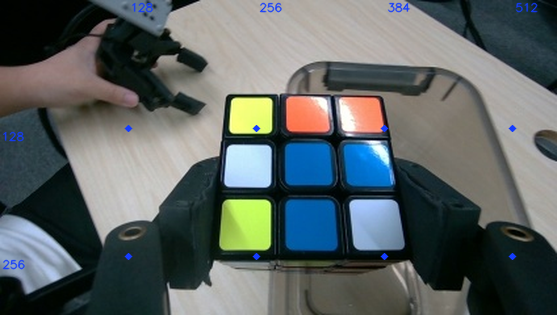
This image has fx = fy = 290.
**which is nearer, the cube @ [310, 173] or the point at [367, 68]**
It's the cube @ [310, 173].

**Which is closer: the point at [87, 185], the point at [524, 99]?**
The closer one is the point at [87, 185].

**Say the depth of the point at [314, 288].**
Maybe 0.284 meters.

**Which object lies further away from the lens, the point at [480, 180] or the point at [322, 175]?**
The point at [480, 180] is further away.

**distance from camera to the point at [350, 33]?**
Close to 0.476 meters.

